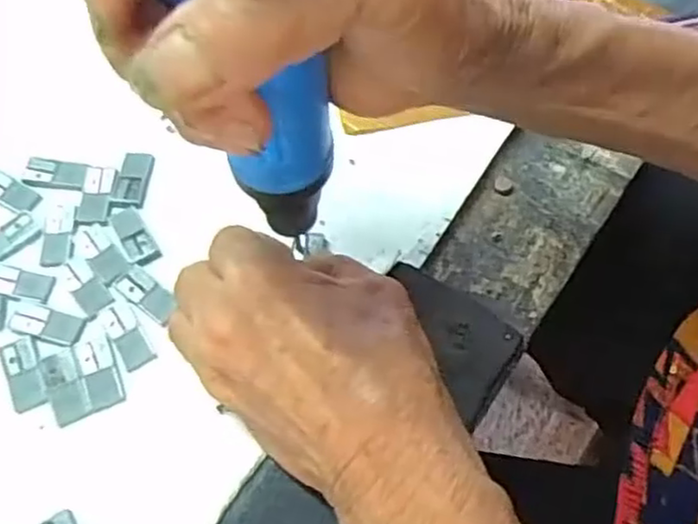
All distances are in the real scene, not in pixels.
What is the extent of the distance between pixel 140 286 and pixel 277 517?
0.110m

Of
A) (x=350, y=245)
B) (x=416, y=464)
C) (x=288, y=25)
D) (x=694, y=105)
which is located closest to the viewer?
(x=288, y=25)

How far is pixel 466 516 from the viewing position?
0.183 m

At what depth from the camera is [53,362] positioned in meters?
0.263

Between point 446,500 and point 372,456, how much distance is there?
0.075 feet

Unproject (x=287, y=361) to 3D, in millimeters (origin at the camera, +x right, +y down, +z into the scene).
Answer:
(-18, 29, 199)

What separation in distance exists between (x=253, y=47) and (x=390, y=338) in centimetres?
10.4

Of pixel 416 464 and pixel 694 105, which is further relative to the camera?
pixel 694 105

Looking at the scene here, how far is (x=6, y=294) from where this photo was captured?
0.915 feet

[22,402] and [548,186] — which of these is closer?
[22,402]

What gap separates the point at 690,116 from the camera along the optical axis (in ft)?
0.708

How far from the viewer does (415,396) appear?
0.194 m

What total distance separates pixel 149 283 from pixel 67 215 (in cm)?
5.2

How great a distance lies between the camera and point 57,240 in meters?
0.290

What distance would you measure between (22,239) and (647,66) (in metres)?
0.248

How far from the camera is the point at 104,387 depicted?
0.259 m

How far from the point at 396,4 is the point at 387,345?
0.330 feet

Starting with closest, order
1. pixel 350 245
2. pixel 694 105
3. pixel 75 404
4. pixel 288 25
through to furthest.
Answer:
1. pixel 288 25
2. pixel 694 105
3. pixel 75 404
4. pixel 350 245

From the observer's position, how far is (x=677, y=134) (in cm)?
22.0

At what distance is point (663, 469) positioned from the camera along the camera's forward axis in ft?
1.014

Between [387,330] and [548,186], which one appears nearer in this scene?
[387,330]

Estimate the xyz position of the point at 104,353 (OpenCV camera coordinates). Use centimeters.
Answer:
(-9.4, 3.5, 26.5)

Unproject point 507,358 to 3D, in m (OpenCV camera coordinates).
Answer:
(0.058, 0.035, 0.252)
